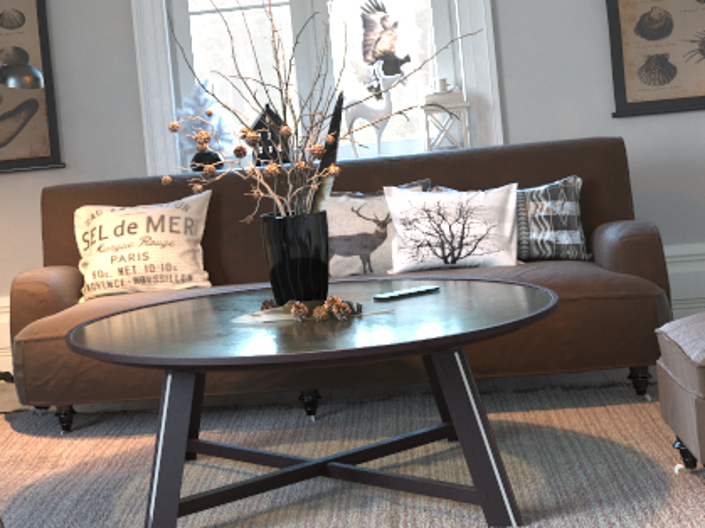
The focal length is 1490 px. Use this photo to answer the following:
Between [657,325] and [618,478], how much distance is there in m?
0.91

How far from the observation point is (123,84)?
6.06 m

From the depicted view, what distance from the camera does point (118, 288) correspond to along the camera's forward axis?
17.3ft

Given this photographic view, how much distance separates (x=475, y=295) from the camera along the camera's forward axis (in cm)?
413

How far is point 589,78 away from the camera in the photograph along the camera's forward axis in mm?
6021

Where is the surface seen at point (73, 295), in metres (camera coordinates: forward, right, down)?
(5.24, -0.99, 0.11)

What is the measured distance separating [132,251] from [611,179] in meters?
1.72

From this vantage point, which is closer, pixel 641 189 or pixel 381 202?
pixel 381 202

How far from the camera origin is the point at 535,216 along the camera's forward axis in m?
5.26

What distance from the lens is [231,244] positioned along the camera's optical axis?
17.9 ft

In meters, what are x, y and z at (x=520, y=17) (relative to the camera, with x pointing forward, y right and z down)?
(6.00, 0.66, -0.98)

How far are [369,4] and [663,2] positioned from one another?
1.14 m

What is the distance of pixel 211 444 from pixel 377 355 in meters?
1.09

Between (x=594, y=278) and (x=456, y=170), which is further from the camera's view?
(x=456, y=170)

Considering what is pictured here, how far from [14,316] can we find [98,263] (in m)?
0.42

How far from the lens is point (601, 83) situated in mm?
6021

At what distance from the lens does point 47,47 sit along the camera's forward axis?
6015mm

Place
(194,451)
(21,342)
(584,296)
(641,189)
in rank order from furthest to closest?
(641,189)
(21,342)
(584,296)
(194,451)

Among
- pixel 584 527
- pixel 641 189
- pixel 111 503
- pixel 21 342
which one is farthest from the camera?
pixel 641 189

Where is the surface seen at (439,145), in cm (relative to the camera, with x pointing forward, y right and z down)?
(590, 34, -46)

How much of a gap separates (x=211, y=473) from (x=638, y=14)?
272 centimetres

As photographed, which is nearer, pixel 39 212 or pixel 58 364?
pixel 58 364

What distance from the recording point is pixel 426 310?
3924mm
